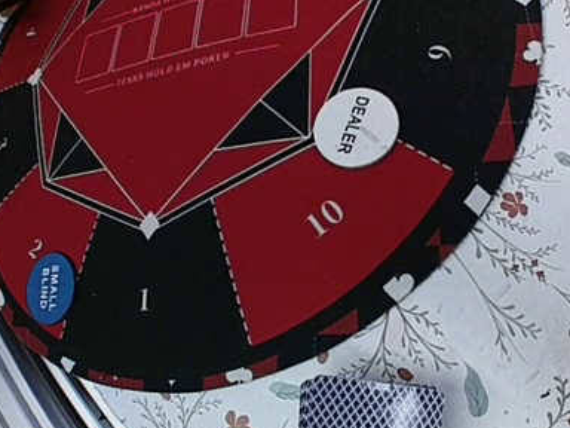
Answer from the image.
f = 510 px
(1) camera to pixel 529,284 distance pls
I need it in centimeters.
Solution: Pixel 529,284 sits about 22.0 centimeters away.
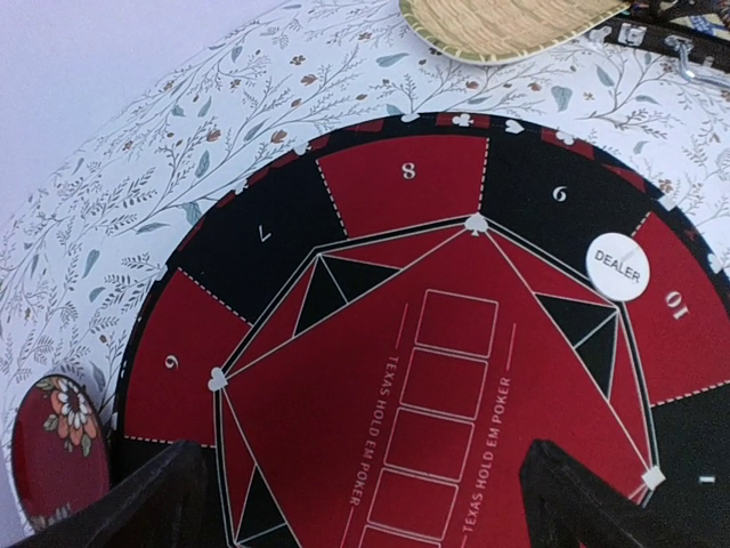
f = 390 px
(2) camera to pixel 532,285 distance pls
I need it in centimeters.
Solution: Pixel 532,285 sits about 22.7 centimeters away.
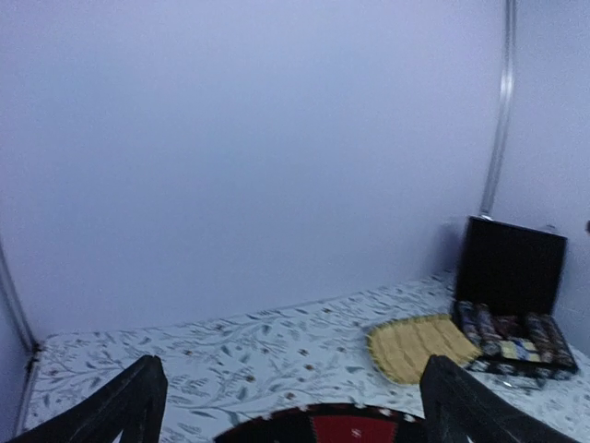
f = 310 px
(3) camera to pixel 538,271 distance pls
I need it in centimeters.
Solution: Pixel 538,271 sits about 61.1 centimeters away.
